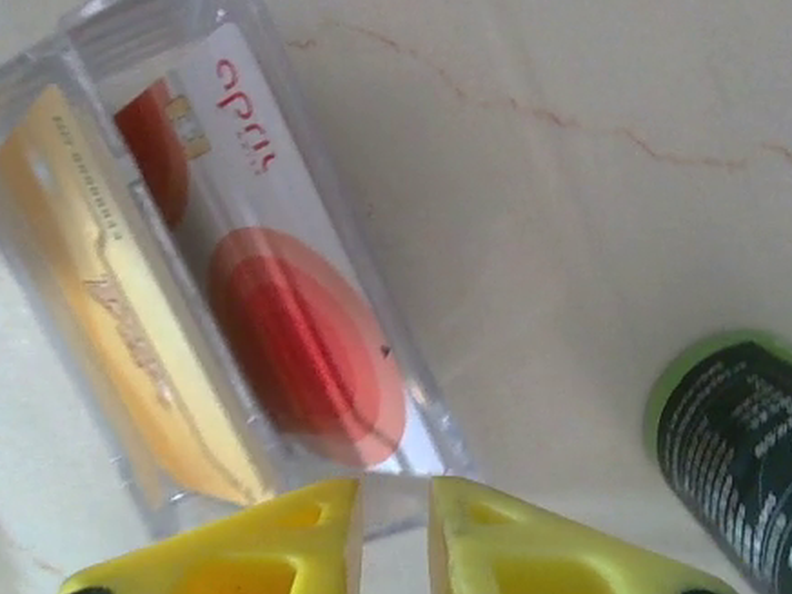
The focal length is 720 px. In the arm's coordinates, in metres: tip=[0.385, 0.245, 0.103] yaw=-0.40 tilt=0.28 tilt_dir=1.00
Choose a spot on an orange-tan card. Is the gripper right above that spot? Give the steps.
Orange-tan card: at (137, 331)
Spot straight below the gripper: (386, 412)
Gap right in the picture ≈ -0.051 m
Gap up in the picture ≈ 0.009 m
Picture right, in the arm's axes = (cos(yaw), sin(yaw)) = (cos(-0.40), sin(-0.40)) = (0.921, -0.389)
Picture up, in the arm's axes = (-sin(yaw), cos(yaw)) = (0.389, 0.921)
Move = gap right · picture right + gap up · picture up = -0.051 · (0.921, -0.389) + 0.009 · (0.389, 0.921) = (-0.043, 0.028) m
Goal = tip + move = (0.385, 0.245) + (-0.043, 0.028) = (0.342, 0.273) m
Length of the move = √((-0.043)² + 0.028²) = 0.051 m
Lined up (within 0.02 m)? 0.051 ≥ 0.02, so no
